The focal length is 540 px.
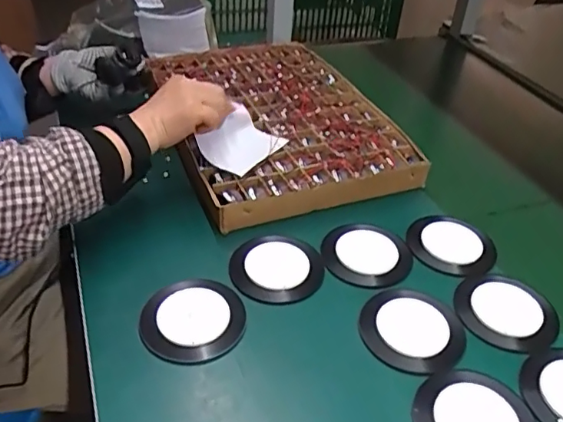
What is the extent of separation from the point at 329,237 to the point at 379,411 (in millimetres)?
214

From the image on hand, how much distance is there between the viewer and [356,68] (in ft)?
4.345

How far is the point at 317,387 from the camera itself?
480mm

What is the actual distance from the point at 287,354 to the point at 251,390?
50 millimetres

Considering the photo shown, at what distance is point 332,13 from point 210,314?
1.306 meters

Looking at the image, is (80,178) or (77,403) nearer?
(80,178)

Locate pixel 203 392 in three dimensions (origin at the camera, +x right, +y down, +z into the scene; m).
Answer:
(-0.068, 0.159, 0.471)

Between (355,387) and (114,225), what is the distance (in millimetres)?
328

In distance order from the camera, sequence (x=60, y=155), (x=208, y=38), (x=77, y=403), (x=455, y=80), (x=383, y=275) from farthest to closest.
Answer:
(x=455, y=80), (x=208, y=38), (x=77, y=403), (x=383, y=275), (x=60, y=155)

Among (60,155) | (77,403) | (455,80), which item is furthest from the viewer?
(455,80)

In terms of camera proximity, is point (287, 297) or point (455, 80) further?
point (455, 80)

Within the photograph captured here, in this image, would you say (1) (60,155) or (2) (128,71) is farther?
(2) (128,71)

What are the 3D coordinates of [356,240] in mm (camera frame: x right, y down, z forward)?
(86, 34, 620)

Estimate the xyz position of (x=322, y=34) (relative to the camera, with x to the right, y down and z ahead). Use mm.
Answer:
(124, -539, 1639)

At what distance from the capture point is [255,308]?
0.545 metres

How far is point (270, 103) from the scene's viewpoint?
2.626 feet

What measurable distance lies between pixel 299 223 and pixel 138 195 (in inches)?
7.79

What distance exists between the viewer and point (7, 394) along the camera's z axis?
68.6 cm

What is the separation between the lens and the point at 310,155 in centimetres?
69.7

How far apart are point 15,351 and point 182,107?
38.8 centimetres

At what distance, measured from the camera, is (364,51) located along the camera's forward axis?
1.294 m

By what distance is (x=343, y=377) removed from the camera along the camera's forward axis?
48.9 centimetres

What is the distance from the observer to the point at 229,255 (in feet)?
2.028
